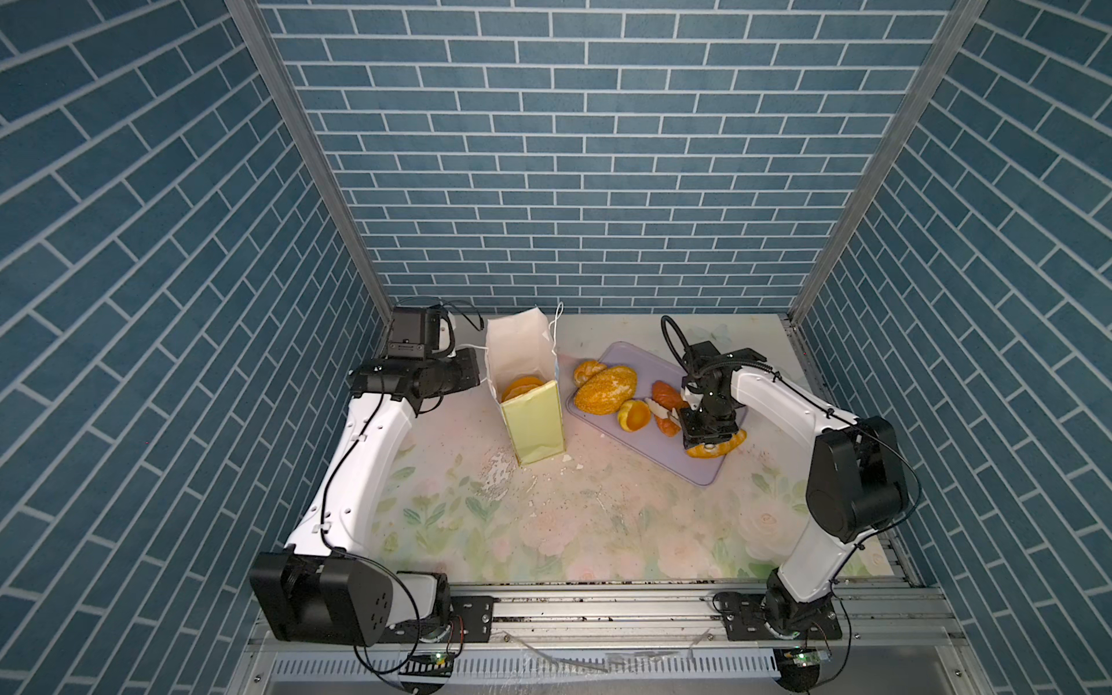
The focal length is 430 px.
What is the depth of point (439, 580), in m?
0.667
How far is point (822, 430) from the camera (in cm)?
51.1
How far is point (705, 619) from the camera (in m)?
0.766
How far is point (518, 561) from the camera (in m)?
0.822
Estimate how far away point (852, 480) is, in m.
0.487
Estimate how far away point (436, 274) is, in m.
1.183
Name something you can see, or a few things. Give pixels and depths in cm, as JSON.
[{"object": "white green paper bag", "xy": [521, 344], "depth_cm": 93.2}, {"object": "white vented cable duct", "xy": [474, 667], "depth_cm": 71.2}, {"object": "small golden roll", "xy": [584, 372], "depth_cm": 104.3}]
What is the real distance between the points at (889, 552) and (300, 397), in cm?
122.6
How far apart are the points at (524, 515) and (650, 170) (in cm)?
79.2
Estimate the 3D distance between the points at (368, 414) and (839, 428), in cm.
55.2
